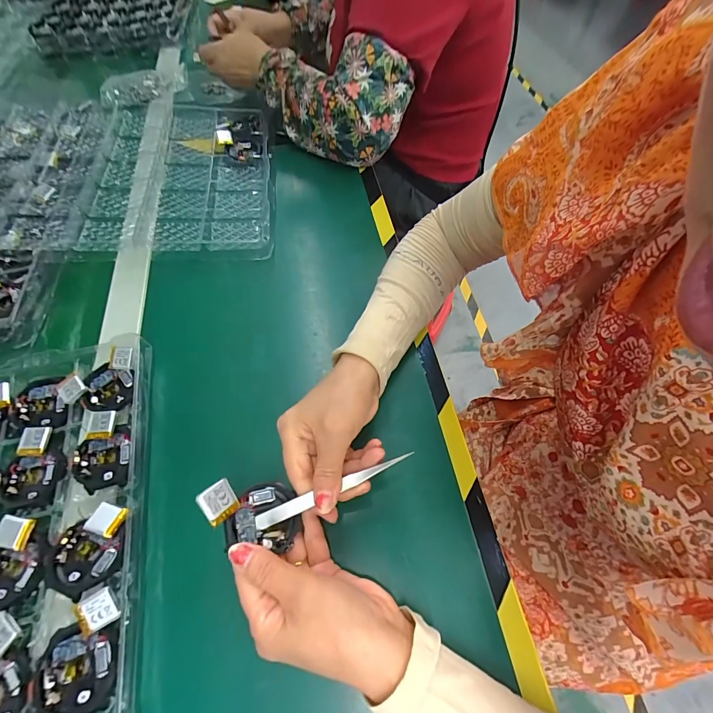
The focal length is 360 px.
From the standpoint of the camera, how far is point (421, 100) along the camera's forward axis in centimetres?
49.7

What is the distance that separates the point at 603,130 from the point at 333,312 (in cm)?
26.4

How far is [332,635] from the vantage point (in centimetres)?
19.6

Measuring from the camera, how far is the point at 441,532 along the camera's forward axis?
0.951ft

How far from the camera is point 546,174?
0.242 meters

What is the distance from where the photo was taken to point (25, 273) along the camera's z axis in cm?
38.8

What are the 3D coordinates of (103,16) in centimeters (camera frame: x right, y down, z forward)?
(-48.2, -64.9, 68.1)

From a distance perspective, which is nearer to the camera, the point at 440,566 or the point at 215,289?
the point at 440,566

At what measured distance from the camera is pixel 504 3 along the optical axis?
48.3cm

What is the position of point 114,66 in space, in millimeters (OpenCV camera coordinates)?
(-452, -542, 667)

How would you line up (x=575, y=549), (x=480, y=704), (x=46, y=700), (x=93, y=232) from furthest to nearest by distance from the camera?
(x=93, y=232) → (x=575, y=549) → (x=46, y=700) → (x=480, y=704)

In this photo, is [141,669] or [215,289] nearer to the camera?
[141,669]

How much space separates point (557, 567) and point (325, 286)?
1.297 ft

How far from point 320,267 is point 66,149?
37.6 centimetres

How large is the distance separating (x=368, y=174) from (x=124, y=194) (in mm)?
327

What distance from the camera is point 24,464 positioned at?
30.1 centimetres

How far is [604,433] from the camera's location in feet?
0.835

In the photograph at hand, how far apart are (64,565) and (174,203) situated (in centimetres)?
39.2

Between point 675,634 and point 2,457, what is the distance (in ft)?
1.625

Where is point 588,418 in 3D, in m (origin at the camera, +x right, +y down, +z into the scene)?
(0.164, 0.044, 0.252)

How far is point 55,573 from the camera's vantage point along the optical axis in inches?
9.96

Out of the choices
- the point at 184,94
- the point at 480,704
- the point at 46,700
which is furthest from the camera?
the point at 184,94

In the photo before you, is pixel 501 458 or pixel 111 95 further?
pixel 111 95
